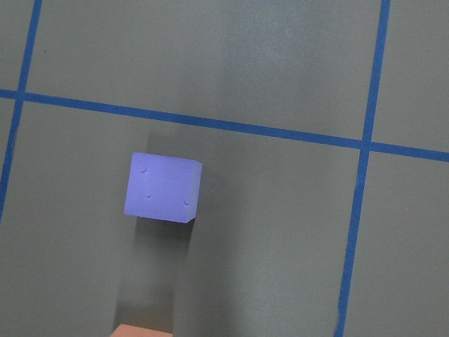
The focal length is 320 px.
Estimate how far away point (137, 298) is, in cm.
36.3
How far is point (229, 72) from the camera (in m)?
0.368
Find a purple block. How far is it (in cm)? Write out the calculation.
Location: (164, 182)
Endpoints: (159, 219), (167, 156)
Apparent span = √((167 − 159)² + (219 − 156)²) = 64 px
Real span ≈ 6.0 cm
Distance = focal length × real span / apparent span = 320 × 6.0 / 64 = 30.0 cm
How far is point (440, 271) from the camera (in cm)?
34.6
